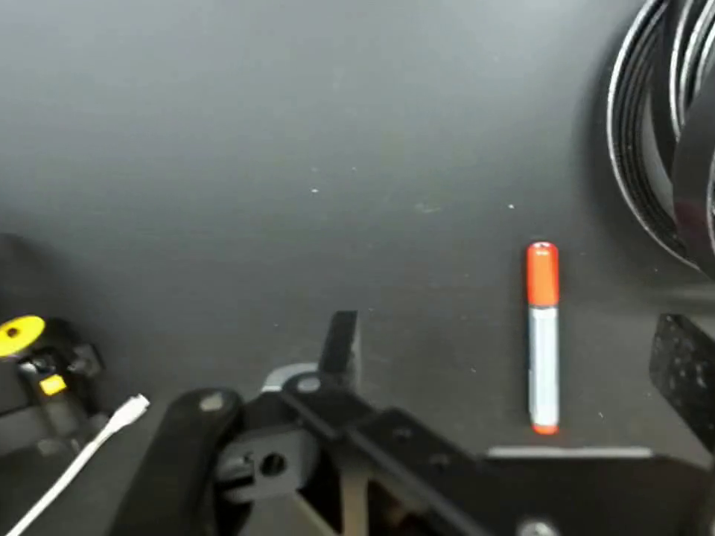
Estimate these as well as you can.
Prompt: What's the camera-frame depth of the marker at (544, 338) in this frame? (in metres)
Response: Approximately 0.335 metres

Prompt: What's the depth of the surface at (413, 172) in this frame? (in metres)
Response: Approximately 0.329 metres

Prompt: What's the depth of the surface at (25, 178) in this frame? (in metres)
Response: Approximately 0.361 metres

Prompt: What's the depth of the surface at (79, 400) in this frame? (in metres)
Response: Approximately 0.388 metres

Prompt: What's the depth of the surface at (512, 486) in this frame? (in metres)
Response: Approximately 0.075 metres

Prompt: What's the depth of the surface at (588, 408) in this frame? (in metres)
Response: Approximately 0.361 metres

